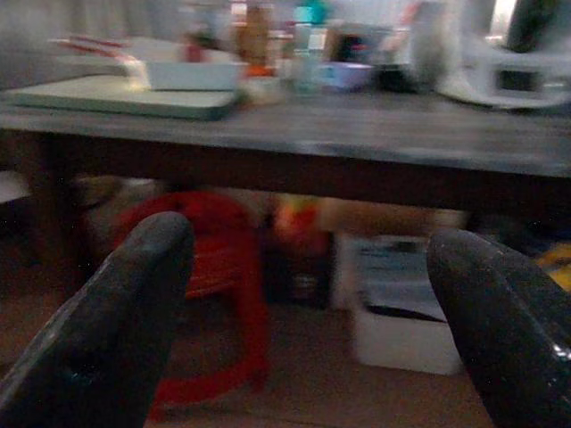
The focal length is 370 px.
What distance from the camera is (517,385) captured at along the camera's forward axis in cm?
6.3

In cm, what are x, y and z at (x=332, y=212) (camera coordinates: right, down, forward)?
(13.2, -0.2, 107.7)

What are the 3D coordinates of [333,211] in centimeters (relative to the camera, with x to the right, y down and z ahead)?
(13.5, -0.5, 107.5)

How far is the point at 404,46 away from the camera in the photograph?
0.972 m

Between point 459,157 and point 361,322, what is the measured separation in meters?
0.596

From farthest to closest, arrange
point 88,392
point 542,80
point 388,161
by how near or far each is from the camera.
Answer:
point 542,80, point 388,161, point 88,392

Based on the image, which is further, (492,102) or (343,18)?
(343,18)

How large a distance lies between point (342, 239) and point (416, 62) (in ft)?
1.776

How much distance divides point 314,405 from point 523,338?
0.973 m

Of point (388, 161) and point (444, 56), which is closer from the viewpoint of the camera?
point (388, 161)

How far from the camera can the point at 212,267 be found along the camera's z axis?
76.0 cm

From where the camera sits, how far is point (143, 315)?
0.223 feet

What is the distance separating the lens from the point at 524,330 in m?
0.063

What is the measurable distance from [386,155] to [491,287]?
42.8 cm

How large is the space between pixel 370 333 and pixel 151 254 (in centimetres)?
96.6

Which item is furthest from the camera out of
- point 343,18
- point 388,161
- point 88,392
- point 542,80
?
point 343,18

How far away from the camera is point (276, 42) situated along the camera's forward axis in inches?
38.59

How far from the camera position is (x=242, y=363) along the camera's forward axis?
87.2 centimetres

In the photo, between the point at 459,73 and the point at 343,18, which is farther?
the point at 343,18

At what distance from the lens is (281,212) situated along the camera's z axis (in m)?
1.156

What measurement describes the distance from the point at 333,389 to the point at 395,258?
1.298 ft

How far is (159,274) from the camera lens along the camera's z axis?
0.075 metres

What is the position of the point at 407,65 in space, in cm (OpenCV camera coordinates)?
(32.6, -40.5, 98.1)
